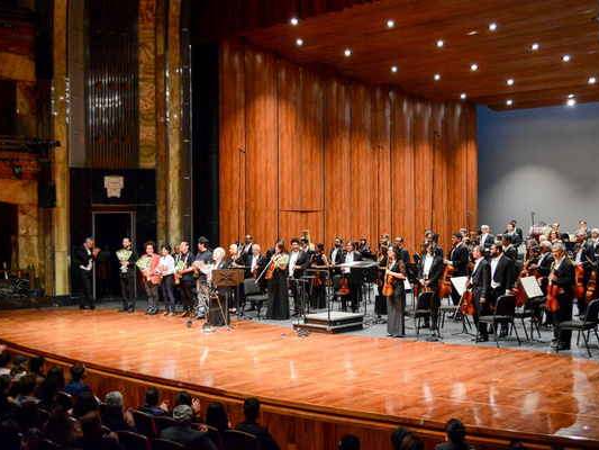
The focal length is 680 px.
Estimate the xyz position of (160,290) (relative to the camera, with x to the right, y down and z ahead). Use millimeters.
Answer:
(-2904, 1371, 14144)

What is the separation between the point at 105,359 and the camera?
8.00 meters

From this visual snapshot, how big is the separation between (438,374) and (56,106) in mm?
9631

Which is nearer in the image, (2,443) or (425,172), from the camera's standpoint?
(2,443)

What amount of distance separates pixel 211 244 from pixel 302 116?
3.97 m

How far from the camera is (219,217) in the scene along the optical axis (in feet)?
46.7

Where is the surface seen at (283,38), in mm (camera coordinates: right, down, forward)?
(-329, -3901, 14181)

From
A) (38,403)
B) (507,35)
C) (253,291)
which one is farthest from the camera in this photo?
(507,35)

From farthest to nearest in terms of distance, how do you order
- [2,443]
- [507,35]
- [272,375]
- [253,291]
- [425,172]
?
[425,172], [507,35], [253,291], [272,375], [2,443]

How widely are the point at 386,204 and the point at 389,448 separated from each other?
13.4 m

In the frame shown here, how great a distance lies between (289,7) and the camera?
12.4m

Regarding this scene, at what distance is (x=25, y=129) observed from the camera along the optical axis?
13.4 meters

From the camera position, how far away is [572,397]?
600 cm

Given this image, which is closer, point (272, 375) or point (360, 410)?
point (360, 410)

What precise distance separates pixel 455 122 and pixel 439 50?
638 centimetres

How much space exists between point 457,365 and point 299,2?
24.7 feet

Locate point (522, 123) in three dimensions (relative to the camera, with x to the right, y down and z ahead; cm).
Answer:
(728, -333, 2196)

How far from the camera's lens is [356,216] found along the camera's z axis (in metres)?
17.6

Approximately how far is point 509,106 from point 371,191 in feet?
21.2

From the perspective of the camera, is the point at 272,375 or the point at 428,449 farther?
the point at 272,375

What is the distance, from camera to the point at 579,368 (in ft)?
23.5

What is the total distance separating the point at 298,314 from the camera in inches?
416

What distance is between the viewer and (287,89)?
1553cm
